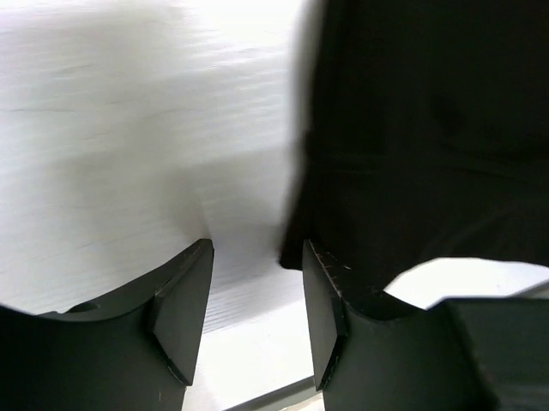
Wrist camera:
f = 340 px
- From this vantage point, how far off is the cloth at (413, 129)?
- 14.6 centimeters.
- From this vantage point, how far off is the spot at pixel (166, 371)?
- 8.8 centimeters.
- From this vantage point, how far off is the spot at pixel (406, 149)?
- 15.2 centimeters.
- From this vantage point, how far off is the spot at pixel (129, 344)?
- 6.5 centimeters.
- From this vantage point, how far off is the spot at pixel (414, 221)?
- 18.3 centimeters.
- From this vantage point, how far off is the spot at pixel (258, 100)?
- 12.0 centimeters.
